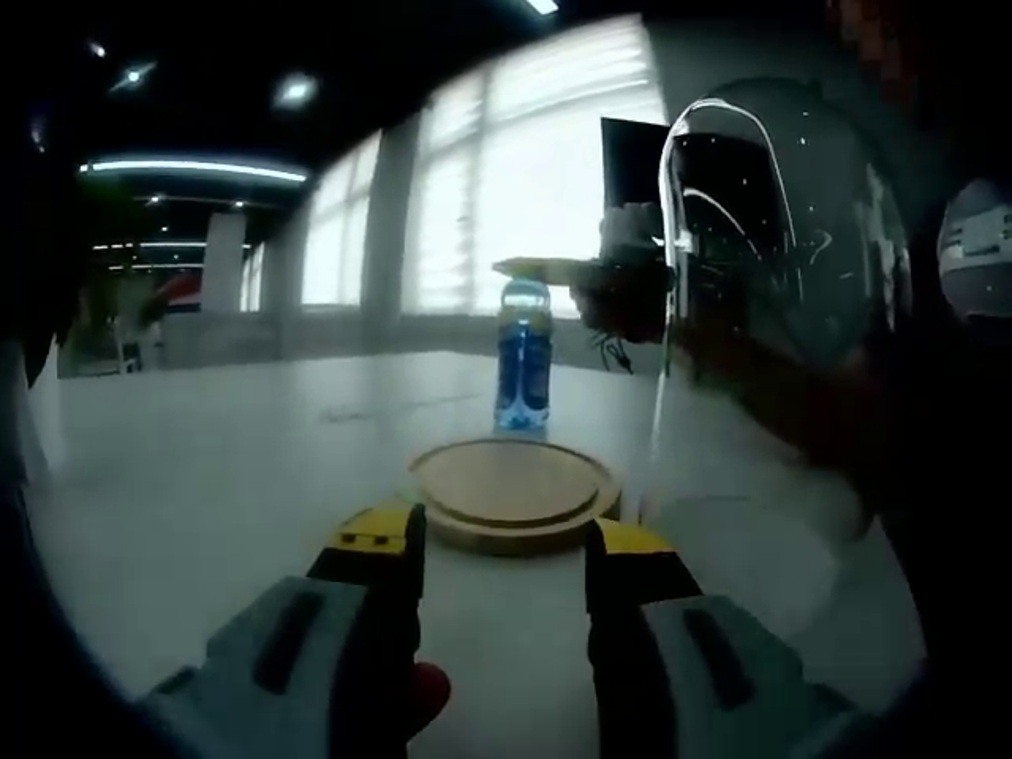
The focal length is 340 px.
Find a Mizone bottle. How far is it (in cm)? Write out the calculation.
Position in the image: (521, 361)
Edges: (498, 351), (550, 353)
Size in the image = sqrt((550 - 498)**2 + (353 - 351)**2) = 52 px
True size ~ 6.3 cm
Distance from the camera = focal length * true size / size in the image = 340 * 6.3 / 52 = 41.2 cm
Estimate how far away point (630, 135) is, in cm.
85.8
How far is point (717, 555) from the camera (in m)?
0.158
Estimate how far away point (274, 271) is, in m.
4.099
